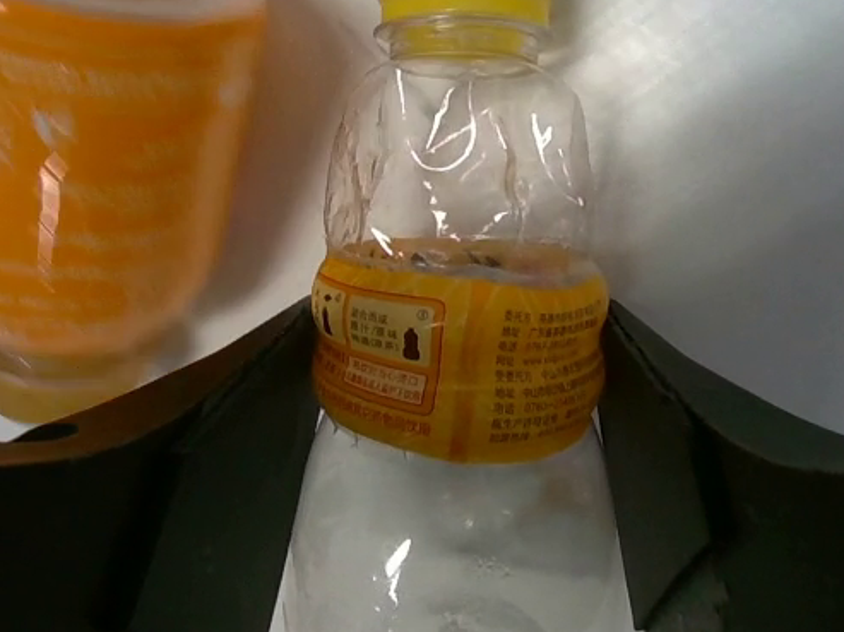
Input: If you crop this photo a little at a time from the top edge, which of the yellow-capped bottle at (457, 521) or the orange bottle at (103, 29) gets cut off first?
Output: The orange bottle
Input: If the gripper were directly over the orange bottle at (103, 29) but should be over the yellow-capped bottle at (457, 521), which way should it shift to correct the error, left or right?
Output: Right
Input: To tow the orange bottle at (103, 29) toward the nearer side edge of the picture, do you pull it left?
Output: Yes
